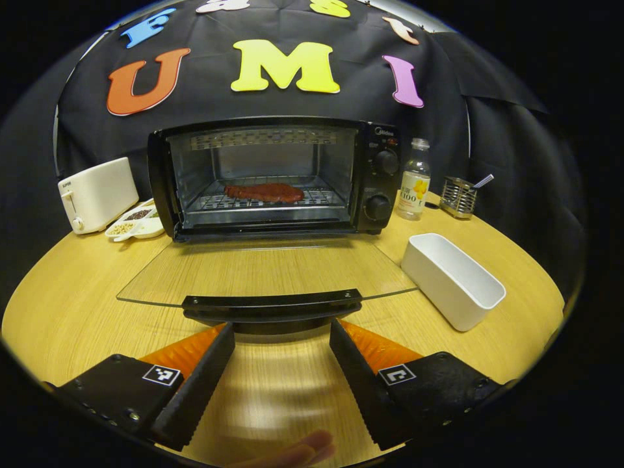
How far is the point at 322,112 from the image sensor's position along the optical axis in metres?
0.530

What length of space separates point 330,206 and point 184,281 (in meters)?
0.224

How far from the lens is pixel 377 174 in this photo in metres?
0.256

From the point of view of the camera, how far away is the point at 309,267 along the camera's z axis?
0.834 feet

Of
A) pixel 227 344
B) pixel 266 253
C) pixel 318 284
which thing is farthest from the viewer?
pixel 266 253

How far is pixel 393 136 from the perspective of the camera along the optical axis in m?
0.229

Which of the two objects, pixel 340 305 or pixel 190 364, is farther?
pixel 340 305

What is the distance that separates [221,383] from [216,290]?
0.390 feet

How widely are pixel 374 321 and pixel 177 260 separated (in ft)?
0.854

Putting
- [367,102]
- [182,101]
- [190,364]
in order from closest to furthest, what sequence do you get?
[190,364]
[182,101]
[367,102]

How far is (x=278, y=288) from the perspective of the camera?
217mm

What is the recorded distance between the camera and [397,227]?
364 mm

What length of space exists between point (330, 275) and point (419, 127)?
742 mm

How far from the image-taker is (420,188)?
1.164ft

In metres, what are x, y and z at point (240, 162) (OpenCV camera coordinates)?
(-0.162, -0.191, 0.435)

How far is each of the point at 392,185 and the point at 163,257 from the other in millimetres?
349

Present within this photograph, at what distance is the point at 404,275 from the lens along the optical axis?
0.805 feet

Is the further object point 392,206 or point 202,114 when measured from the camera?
point 202,114

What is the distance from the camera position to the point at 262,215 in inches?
11.01

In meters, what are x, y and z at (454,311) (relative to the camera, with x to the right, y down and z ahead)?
(0.153, 0.088, 0.166)

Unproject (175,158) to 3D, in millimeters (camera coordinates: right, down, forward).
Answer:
(-178, -118, 216)

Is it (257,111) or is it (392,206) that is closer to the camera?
(392,206)

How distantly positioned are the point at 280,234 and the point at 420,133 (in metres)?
0.717
